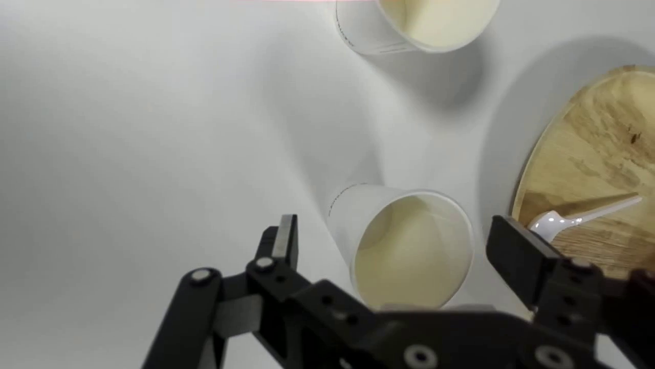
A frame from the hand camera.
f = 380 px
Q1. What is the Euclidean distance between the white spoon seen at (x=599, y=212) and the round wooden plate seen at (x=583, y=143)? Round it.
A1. Approximately 0.07 m.

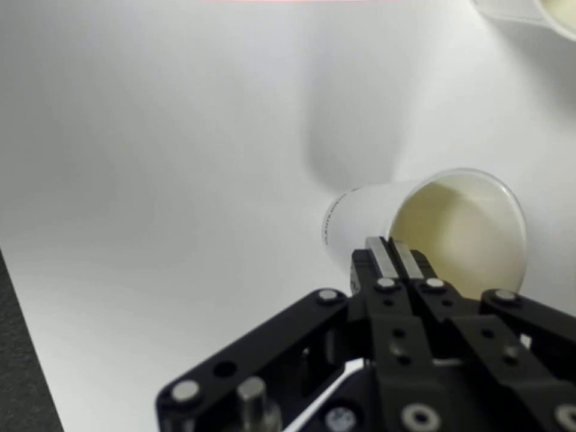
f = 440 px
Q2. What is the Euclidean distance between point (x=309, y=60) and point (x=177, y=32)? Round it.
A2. Approximately 0.08 m.

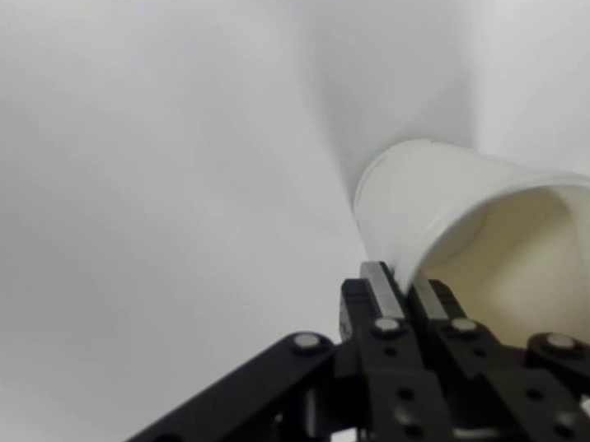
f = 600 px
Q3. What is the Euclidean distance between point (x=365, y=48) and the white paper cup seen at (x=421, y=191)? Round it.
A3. Approximately 0.08 m.

